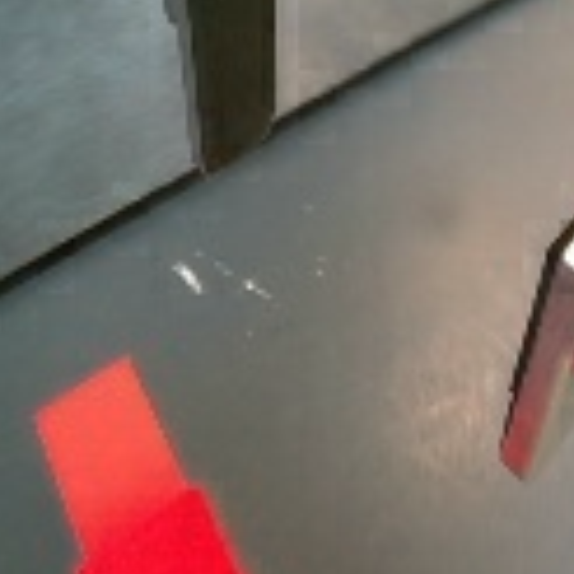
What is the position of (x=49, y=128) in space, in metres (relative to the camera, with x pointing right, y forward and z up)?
(-0.105, 0.336, 0.052)

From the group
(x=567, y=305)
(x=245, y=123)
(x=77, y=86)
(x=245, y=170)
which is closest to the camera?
(x=567, y=305)

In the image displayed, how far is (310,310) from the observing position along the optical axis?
1.035 feet

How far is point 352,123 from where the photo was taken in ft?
1.228

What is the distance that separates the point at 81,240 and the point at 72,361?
52 millimetres

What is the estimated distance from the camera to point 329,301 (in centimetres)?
31.7

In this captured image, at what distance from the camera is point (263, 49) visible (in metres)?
0.171

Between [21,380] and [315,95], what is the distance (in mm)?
174

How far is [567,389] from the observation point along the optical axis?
4.68 inches

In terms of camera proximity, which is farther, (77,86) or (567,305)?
(77,86)

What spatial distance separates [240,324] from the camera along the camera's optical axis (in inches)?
12.38

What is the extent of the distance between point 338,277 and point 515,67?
5.58 inches

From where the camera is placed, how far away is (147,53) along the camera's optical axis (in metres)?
0.350

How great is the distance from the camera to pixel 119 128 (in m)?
0.345

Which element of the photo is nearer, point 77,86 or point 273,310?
point 273,310

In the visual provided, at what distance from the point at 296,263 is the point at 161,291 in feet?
0.198

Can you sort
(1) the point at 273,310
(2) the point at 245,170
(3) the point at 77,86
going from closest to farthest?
(1) the point at 273,310 → (3) the point at 77,86 → (2) the point at 245,170

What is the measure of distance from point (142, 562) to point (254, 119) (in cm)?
8.1

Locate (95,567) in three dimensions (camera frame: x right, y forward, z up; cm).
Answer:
(-4.1, 15.3, -4.5)

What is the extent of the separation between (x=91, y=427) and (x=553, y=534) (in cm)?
16.2

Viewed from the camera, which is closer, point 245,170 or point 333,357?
point 333,357

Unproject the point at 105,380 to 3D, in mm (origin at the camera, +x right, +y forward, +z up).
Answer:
(-54, 221, -21)

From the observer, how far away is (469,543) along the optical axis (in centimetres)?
25.5
